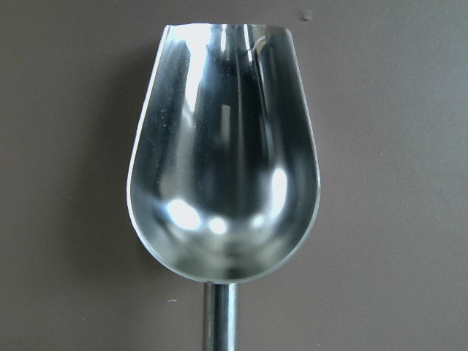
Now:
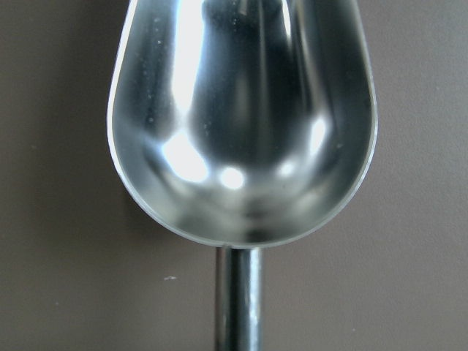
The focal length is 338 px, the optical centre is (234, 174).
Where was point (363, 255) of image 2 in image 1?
[325, 285]
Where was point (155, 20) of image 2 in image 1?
[162, 111]
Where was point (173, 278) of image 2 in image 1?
[174, 300]
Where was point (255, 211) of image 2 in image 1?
[234, 252]
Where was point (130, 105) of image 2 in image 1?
[143, 173]
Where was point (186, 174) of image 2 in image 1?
[183, 223]
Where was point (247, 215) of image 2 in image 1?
[228, 255]
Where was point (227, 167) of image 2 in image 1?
[215, 217]
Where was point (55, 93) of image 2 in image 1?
[87, 157]
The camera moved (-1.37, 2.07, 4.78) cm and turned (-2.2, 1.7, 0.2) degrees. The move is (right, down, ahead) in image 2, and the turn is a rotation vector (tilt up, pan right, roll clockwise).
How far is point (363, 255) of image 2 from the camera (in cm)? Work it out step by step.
Match in image 1: (325, 285)
Lens distortion: small
With the camera's turn undone = (325, 285) rotated by (2.2, -1.7, -0.2) degrees = (314, 270)
Shift in x = 314 - 363 = -49 px
Pixels from centre = 314 - 234 = 80 px
Depth = (focal length · move right - pixels from centre · move ahead) / shift = (338 · (-1.37) - 80 · 4.78) / (-49) = (-463.06 - 382.4) / (-49) = -845.46 / (-49) = 17.3 cm
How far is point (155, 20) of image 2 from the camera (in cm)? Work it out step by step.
Match in image 1: (162, 111)
Lens distortion: small
With the camera's turn undone = (162, 111) rotated by (2.2, -1.7, -0.2) degrees = (151, 97)
Shift in y = 97 - 20 = 77 px
Pixels from centre = 97 - 174 = -77 px
Depth = (focal length · move down - pixels from centre · move ahead) / shift = (338 · 2.07 - (-77) · 4.78) / 77 = (699.66 - (-368.06)) / 77 = 1067.72 / 77 = 13.9 cm
